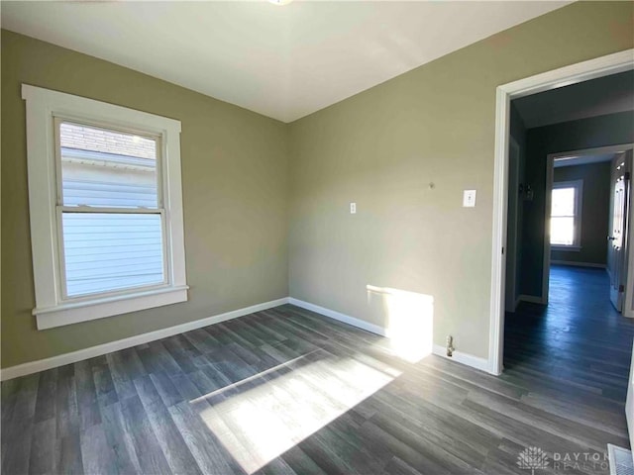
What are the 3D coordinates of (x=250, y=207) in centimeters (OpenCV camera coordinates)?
(-89, -40, 353)

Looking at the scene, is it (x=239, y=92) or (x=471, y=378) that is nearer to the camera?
(x=471, y=378)

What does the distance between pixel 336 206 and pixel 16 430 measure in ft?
10.1

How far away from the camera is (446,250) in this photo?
237 cm

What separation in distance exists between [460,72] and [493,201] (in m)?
1.12

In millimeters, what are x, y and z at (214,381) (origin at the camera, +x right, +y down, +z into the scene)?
(-796, 1119, 2068)

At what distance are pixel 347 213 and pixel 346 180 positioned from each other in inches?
15.3

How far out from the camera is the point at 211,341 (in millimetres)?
2742

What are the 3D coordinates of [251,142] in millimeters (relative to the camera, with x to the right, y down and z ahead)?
(-863, -1253, 3490)

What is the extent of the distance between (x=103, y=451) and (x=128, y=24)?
277 cm

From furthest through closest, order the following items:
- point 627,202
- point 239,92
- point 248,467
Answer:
point 627,202, point 239,92, point 248,467

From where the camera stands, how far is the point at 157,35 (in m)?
2.06

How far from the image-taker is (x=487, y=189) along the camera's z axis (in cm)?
211

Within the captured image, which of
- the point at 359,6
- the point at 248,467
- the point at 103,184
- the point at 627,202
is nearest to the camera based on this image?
the point at 248,467

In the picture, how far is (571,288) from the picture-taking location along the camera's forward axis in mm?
4816

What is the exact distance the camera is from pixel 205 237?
312 cm

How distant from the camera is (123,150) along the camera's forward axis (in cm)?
259

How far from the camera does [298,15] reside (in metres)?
1.85

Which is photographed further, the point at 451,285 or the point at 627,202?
the point at 627,202

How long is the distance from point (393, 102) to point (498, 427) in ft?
8.96

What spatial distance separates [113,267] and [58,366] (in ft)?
2.94

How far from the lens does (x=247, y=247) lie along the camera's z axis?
139 inches
